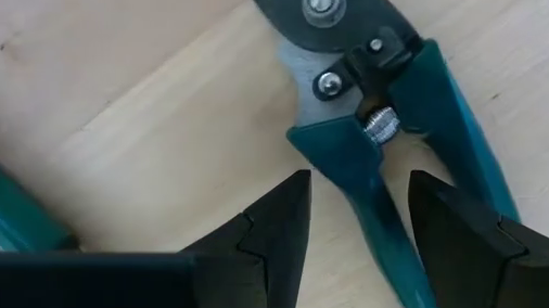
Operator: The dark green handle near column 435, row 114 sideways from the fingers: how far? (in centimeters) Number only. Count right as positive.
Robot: 2.1
